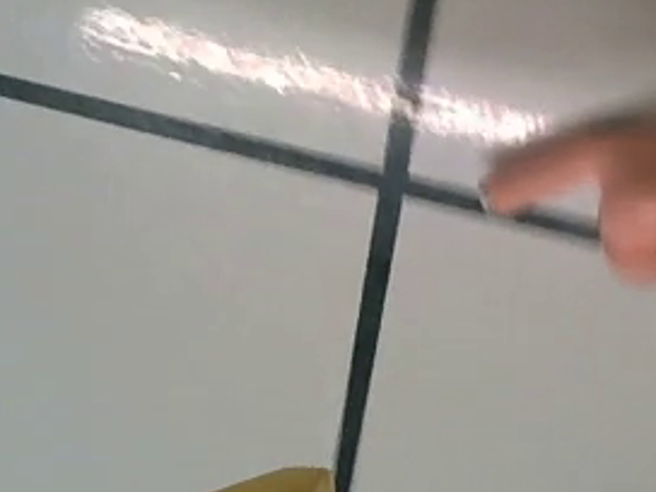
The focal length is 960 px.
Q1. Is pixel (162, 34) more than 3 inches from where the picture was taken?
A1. Yes

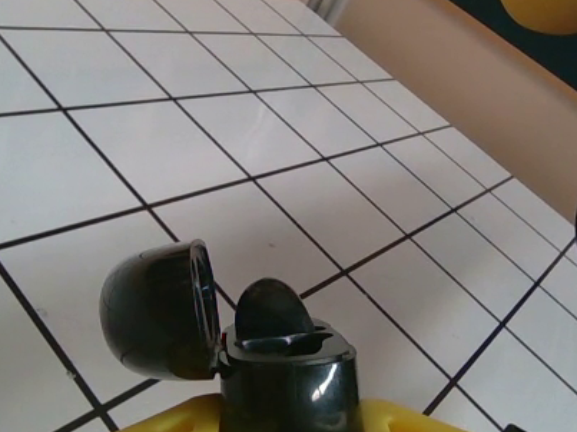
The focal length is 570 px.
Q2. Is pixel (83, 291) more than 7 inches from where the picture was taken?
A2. Yes

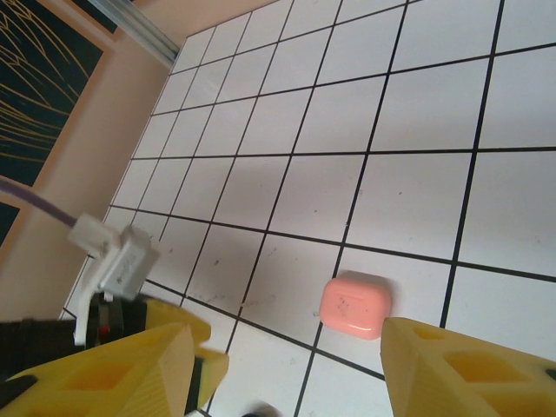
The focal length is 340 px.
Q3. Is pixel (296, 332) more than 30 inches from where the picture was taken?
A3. No

